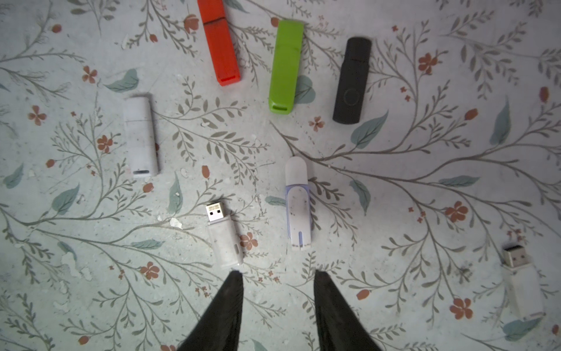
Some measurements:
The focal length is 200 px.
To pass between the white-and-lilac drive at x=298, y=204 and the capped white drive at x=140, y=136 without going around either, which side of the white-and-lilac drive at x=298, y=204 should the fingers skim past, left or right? Left
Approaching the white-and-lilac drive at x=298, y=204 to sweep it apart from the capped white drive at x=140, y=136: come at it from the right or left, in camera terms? Left
